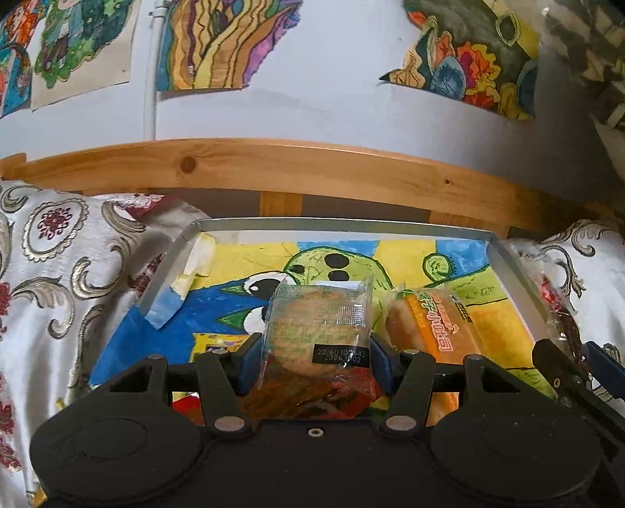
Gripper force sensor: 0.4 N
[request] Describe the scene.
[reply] A black gripper faces a grey-edged tray holding several wrapped food packets, with a colourful cartoon-like picture behind them. Patterned white fabric lies on both sides, and a curved wooden rail runs behind the tray. Colourful artwork hangs on the pale wall above.
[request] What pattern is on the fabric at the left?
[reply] It has silvery scrolls and dark red floral motifs on a white background.
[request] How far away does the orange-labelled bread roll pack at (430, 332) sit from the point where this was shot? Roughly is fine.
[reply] 6 inches.
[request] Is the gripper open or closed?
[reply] It looks open.
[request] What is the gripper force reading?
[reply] The gripper force sensor reads 0.4 N.
